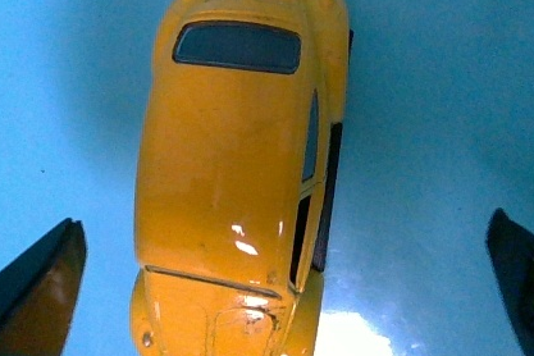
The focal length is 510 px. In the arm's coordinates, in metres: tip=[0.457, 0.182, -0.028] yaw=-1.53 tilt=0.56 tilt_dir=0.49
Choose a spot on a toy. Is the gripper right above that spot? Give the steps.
Toy: pixel (238, 186)
Spot straight below the gripper: (276, 222)
Error right in the image ~ -0.006 m
Error up in the image ~ 0.008 m
Image right, in the arm's axes = (cos(yaw), sin(yaw)) = (cos(-1.53), sin(-1.53)) = (0.041, -0.999)
Image up, in the arm's axes = (-sin(yaw), cos(yaw)) = (0.999, 0.041)
Move = error right * image right + error up * image up = -0.006 * (0.041, -0.999) + 0.008 * (0.999, 0.041) = (0.008, 0.006) m
New position = tip + move = (0.457, 0.182) + (0.008, 0.006) = (0.465, 0.188) m
Length of the move = sqrt(0.008**2 + 0.006**2) = 0.010 m
Lined up (within 0.02 m)? 0.010 < 0.02, so yes
